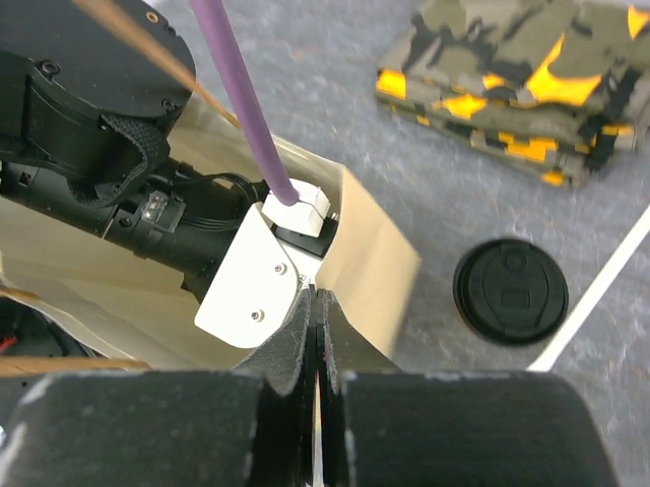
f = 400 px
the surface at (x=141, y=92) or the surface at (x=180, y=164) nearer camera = The surface at (x=141, y=92).
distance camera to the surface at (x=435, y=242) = 43.6cm.
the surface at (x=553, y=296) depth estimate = 30.2cm.
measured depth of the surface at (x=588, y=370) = 37.5cm.
